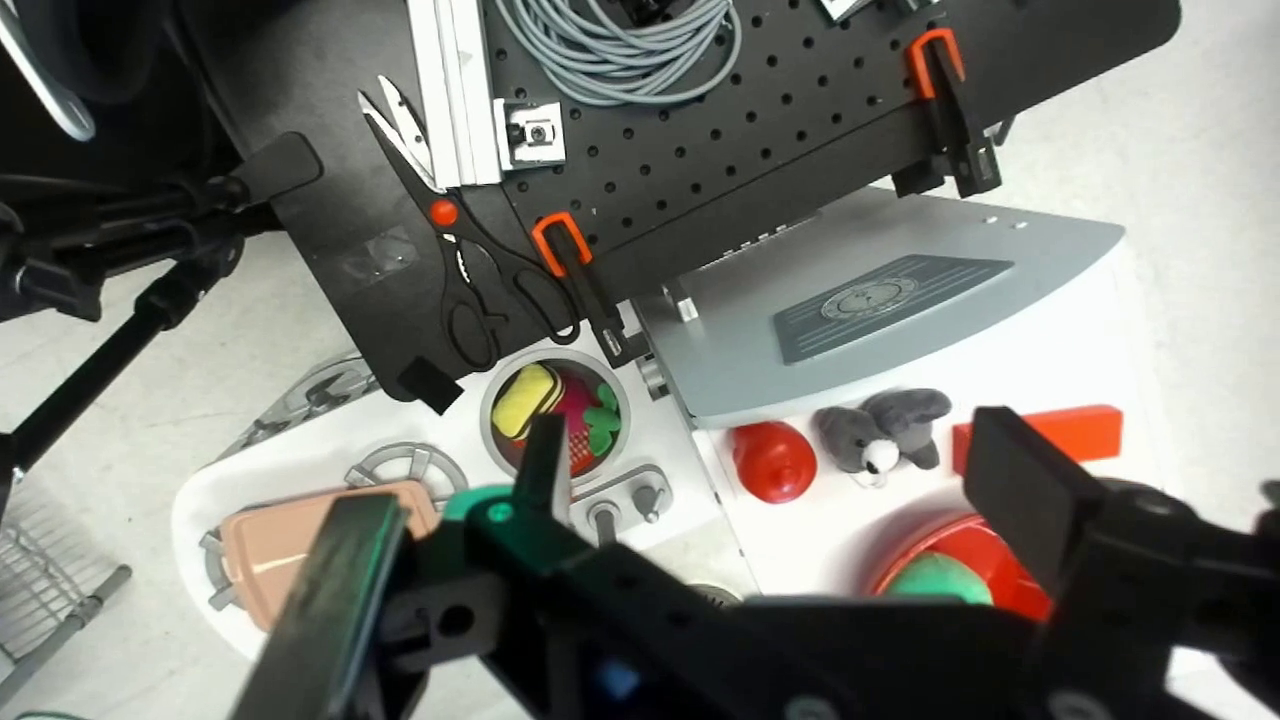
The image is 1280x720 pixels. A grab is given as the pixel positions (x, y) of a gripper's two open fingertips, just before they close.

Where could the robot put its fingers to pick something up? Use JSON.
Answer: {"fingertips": [[918, 129], [991, 118]]}

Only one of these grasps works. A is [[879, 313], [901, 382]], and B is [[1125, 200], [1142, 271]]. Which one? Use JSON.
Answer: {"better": "A", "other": "slips"}

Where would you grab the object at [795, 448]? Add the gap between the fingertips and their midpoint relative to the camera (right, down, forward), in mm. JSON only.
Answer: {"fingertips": [[911, 293], [937, 371]], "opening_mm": 47, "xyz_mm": [149, -14, 382]}

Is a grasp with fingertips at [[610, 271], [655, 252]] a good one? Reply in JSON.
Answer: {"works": false, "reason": "misses"}

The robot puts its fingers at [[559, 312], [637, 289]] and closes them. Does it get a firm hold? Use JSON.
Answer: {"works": true}

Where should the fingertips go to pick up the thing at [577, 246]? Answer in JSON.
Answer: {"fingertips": [[547, 289], [611, 266]]}

